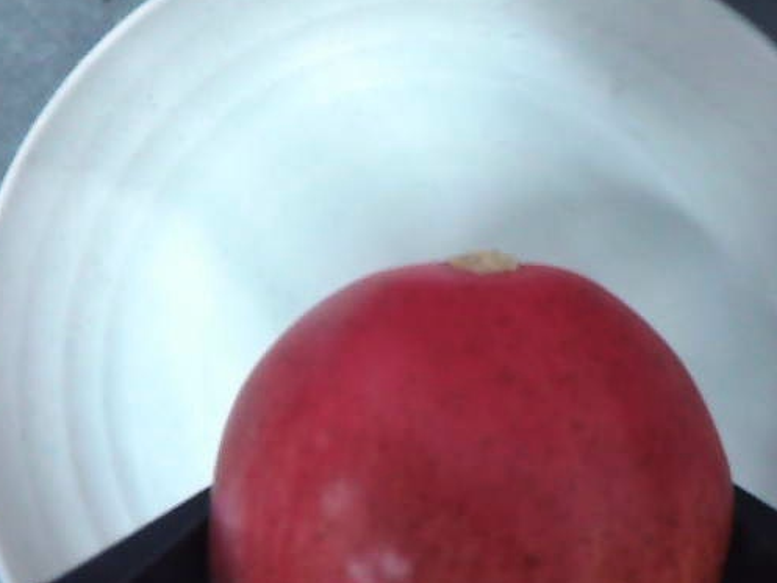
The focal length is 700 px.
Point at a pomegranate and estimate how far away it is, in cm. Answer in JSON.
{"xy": [469, 486], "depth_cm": 8.1}
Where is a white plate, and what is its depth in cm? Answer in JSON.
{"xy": [268, 158], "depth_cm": 16.9}
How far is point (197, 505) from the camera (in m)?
0.106
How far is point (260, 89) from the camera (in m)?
0.162
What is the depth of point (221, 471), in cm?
9.8
